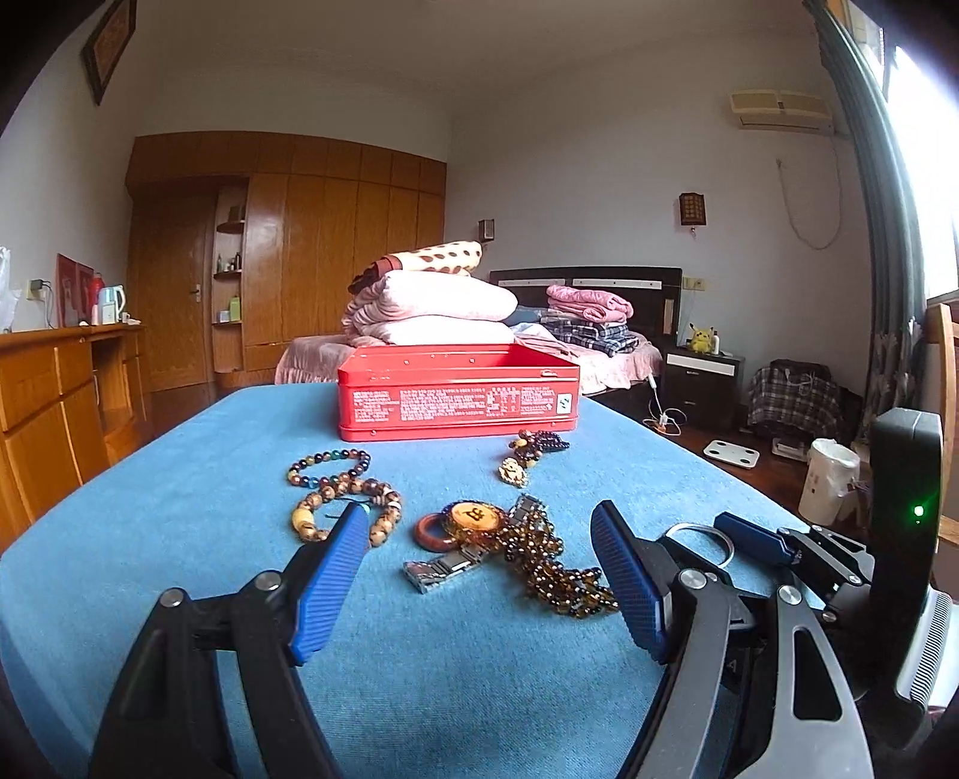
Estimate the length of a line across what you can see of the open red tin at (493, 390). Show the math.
True size ≈ 24.2 cm
Opposite edges: (337, 395), (580, 388)
Apparent size = sqrt((580 - 337)^2 + (395 - 388)^2) = 243 px
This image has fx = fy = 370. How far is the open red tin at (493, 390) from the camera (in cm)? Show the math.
Distance from the camera = focal length * true size / apparent size = 370 * 24.2 / 243 = 36.8 cm
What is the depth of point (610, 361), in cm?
183.1
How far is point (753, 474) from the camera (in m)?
1.333
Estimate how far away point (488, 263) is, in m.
3.629
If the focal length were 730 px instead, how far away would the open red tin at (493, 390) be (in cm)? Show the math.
Distance from the camera = focal length * true size / apparent size = 730 * 24.2 / 243 = 72.7 cm
